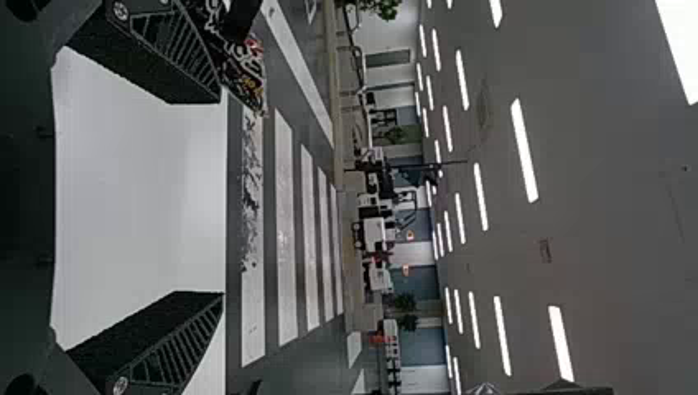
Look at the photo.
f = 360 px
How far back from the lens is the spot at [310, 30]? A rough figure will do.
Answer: 583 centimeters
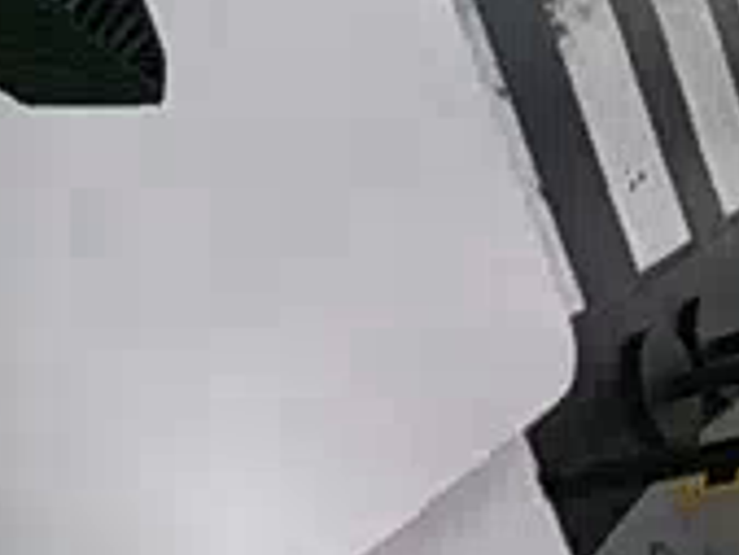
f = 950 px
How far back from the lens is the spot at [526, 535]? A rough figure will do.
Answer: 56 centimeters
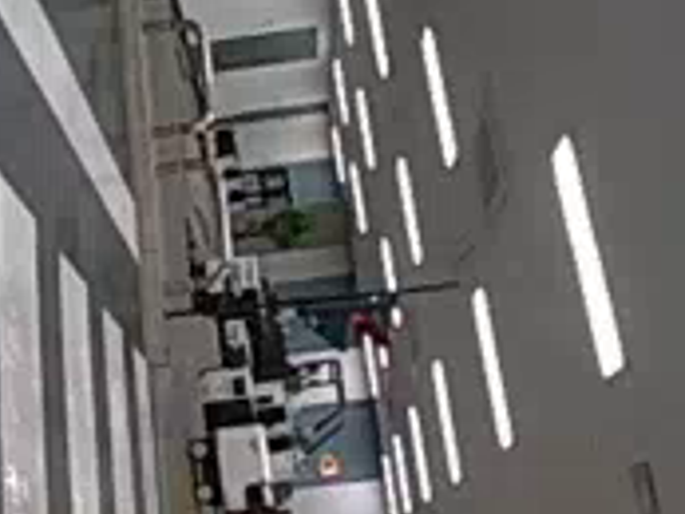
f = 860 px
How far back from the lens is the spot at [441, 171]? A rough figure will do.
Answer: 796 centimeters
